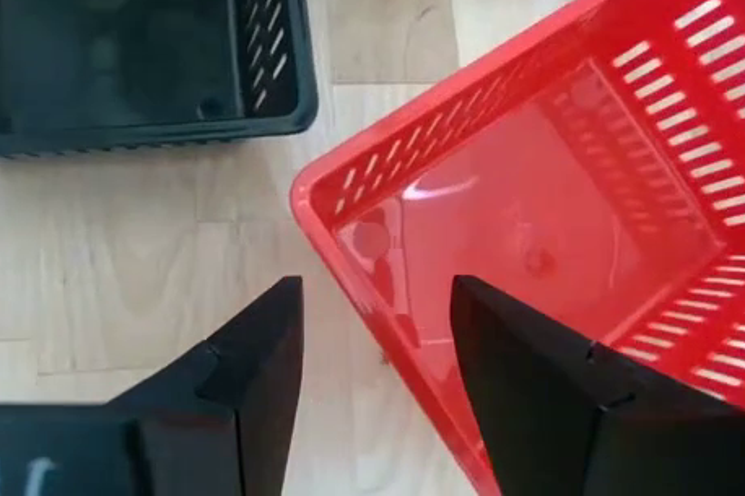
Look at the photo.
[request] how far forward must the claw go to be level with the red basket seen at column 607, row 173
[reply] 0.09 m
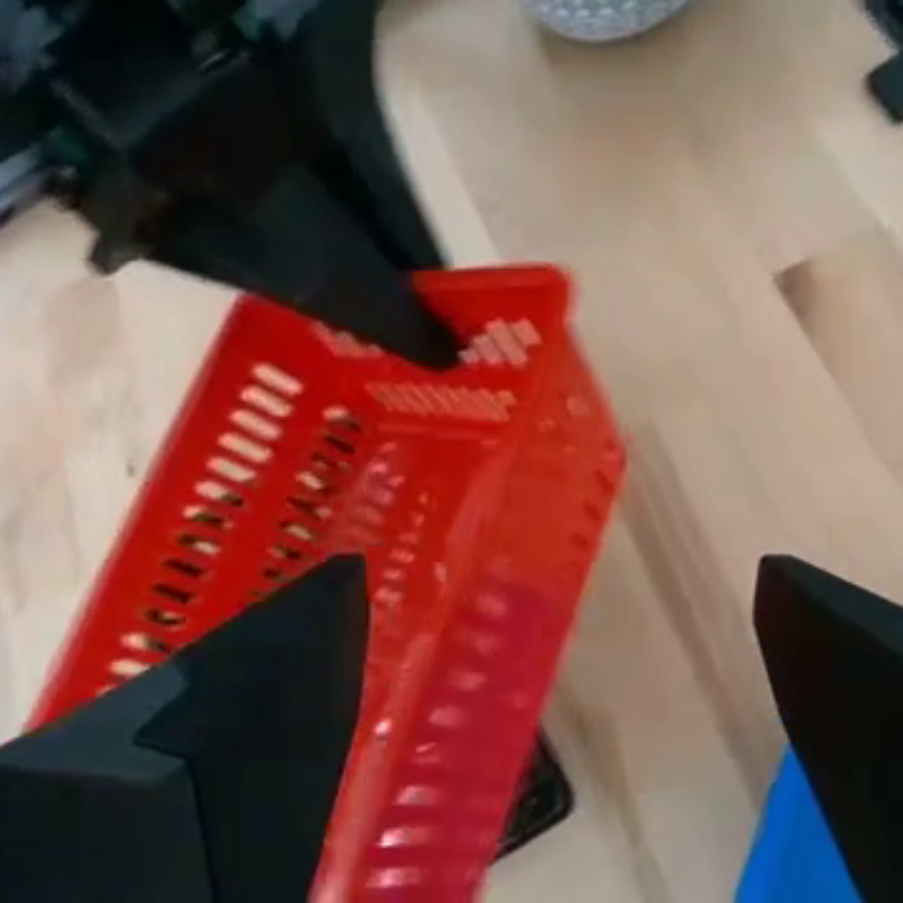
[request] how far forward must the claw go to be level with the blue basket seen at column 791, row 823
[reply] 0.07 m
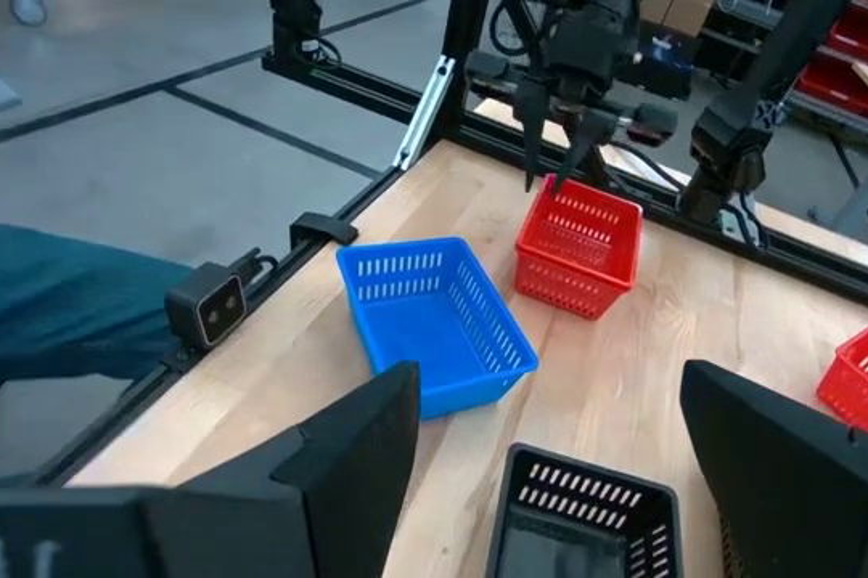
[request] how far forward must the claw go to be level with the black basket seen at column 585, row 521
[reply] 0.18 m
